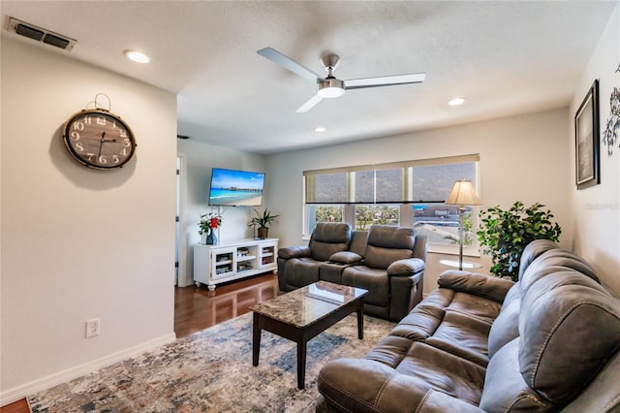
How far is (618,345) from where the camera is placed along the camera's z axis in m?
0.70

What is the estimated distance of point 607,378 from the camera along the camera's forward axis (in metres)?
0.66

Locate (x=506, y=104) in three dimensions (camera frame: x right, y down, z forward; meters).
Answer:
(2.07, -1.08, 2.99)

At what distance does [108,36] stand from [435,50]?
2.17 m

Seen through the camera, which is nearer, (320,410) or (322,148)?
(320,410)

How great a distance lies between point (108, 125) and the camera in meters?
2.22

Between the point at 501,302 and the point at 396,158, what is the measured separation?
2495mm

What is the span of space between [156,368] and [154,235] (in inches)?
42.4

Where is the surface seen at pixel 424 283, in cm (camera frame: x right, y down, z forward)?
(161, 108, 396)

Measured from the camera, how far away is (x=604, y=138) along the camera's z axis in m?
1.66

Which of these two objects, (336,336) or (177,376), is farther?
(336,336)

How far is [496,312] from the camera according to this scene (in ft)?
6.93

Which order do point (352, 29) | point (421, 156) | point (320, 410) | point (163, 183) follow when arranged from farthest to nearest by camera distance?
1. point (421, 156)
2. point (163, 183)
3. point (352, 29)
4. point (320, 410)

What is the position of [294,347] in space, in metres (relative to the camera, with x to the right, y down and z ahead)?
(-0.13, 1.24, 2.49)

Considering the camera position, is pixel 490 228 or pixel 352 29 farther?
pixel 490 228

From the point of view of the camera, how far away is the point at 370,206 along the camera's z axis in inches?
183

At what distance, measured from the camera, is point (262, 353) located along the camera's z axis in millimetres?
2389

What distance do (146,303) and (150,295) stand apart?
0.25 ft

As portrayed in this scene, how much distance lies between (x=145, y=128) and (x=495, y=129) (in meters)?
3.87

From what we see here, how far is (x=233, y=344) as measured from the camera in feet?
8.36

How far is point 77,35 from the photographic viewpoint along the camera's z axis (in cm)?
180

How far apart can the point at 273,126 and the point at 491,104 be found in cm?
255

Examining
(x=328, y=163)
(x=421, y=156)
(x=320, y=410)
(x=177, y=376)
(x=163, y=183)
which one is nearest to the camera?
(x=320, y=410)
